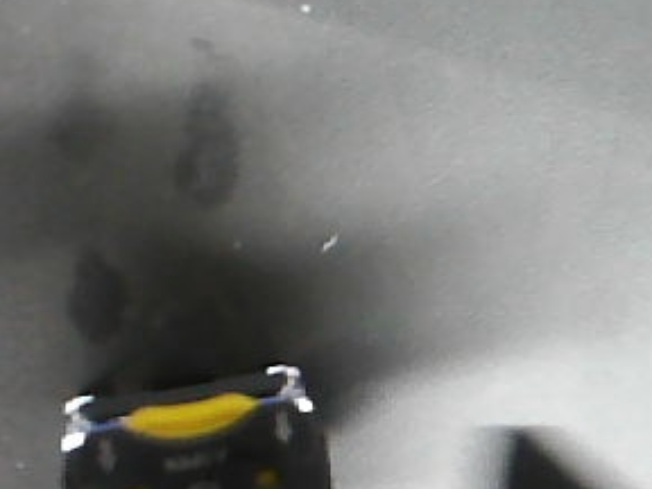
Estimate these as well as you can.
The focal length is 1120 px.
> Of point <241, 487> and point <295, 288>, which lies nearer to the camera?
Point <241, 487>
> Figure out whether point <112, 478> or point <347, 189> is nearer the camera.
Point <112, 478>
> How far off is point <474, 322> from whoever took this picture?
About 16.5 cm
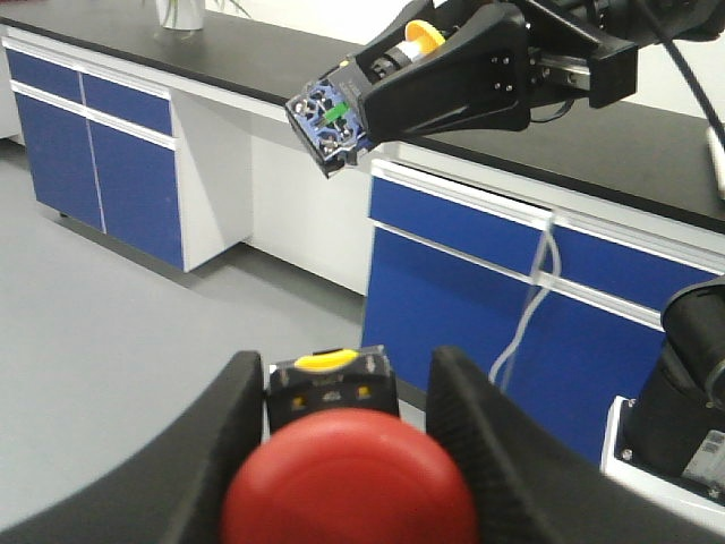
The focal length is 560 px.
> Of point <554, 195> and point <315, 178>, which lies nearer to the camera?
Point <554, 195>
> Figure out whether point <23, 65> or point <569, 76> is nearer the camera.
Point <569, 76>
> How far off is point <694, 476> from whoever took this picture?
About 45.6 cm
